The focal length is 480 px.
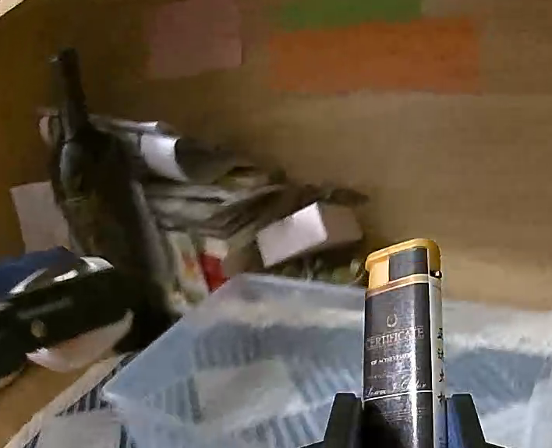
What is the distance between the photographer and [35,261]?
195 millimetres

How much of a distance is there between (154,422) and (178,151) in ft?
0.778

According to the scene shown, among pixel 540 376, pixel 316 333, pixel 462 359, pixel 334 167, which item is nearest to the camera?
pixel 540 376

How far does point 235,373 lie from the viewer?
1.248 ft

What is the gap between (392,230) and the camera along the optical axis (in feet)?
1.470

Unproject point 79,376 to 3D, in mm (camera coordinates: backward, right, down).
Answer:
(-423, -197, 136)

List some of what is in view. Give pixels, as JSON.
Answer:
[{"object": "clear plastic box", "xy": [193, 378]}]

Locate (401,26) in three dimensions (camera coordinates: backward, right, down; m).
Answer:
(-0.376, 0.097, -0.170)

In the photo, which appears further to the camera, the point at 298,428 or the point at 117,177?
the point at 117,177

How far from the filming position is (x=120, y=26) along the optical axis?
565 millimetres

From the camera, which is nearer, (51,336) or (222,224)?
(51,336)

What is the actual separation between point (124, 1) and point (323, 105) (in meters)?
0.248

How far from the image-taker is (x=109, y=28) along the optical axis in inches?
22.51

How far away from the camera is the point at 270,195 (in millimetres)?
460

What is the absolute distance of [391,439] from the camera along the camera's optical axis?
10.1cm

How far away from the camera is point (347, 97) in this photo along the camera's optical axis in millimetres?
429

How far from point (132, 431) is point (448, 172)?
1.052ft

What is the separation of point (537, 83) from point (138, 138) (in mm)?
338
